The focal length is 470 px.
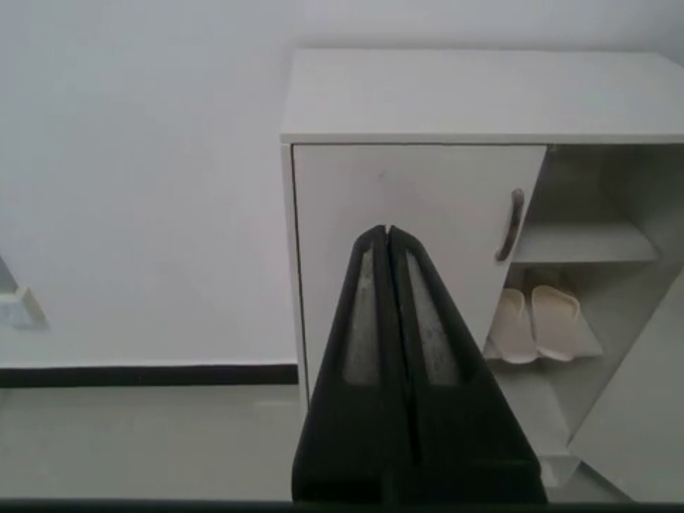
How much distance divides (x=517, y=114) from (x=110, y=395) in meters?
0.920

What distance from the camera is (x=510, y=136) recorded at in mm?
373

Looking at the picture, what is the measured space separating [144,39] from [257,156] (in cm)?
18.9

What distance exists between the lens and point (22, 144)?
0.629m

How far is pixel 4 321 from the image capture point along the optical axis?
820 millimetres

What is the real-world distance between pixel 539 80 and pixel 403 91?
0.153 metres

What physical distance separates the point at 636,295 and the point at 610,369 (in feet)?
0.388

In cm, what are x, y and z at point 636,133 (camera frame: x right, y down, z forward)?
(23.9, -10.0, 37.6)

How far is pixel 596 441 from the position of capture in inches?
27.20

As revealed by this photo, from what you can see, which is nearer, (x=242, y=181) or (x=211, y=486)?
(x=242, y=181)

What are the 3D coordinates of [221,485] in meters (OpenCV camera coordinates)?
(-0.214, 0.407, 0.827)

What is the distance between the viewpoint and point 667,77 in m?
0.500

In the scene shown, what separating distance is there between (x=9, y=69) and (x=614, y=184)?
31.27 inches

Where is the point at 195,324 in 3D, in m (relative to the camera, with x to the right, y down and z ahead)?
(-0.267, 0.124, 0.858)

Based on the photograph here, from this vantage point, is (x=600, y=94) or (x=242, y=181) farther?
(x=242, y=181)

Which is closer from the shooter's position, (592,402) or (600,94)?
(600,94)

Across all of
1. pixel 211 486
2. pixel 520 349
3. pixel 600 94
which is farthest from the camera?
pixel 211 486

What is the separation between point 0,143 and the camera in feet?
2.056

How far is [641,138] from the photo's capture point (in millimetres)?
379

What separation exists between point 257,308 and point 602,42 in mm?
650

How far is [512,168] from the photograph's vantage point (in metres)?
0.396

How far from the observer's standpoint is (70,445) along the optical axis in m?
0.877

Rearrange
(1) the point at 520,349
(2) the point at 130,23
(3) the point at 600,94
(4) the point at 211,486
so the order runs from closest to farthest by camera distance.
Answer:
(3) the point at 600,94 < (2) the point at 130,23 < (1) the point at 520,349 < (4) the point at 211,486
